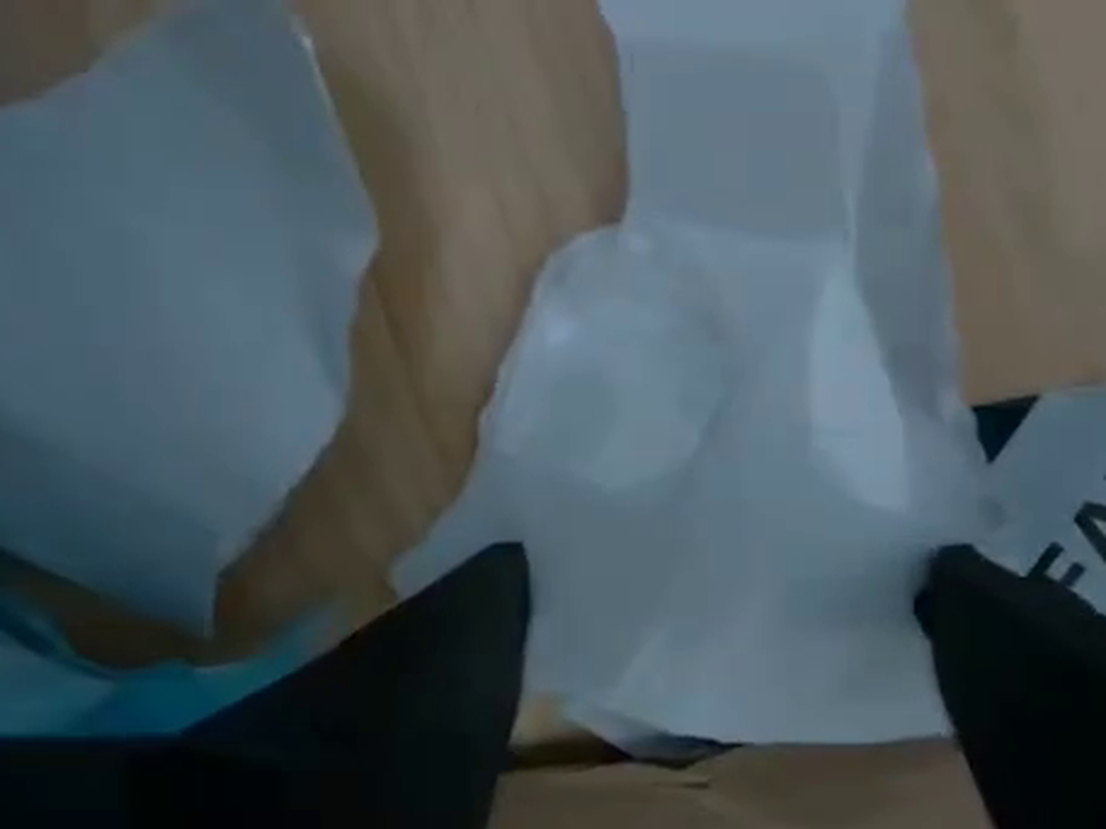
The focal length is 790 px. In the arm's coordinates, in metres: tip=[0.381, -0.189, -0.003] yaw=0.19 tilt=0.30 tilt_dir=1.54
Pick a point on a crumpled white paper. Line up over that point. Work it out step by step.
Crumpled white paper: at (731, 410)
Spot straight below the gripper: (711, 567)
Error right in the picture ≈ 0.002 m
Error up in the picture ≈ 0.022 m
Picture right, in the arm's axes = (cos(yaw), sin(yaw)) = (cos(0.19), sin(0.19)) = (0.982, 0.189)
Picture up, in the arm's axes = (-sin(yaw), cos(yaw)) = (-0.189, 0.982)
Move = error right · picture right + error up · picture up = 0.002 · (0.982, 0.189) + 0.022 · (-0.189, 0.982) = (-0.002, 0.022) m
New position = tip + move = (0.381, -0.189) + (-0.002, 0.022) = (0.379, -0.167) m
Length of the move = √((-0.002)² + 0.022²) = 0.022 m
Already lined up (within 0.02 m)? 0.022 ≥ 0.02, so no
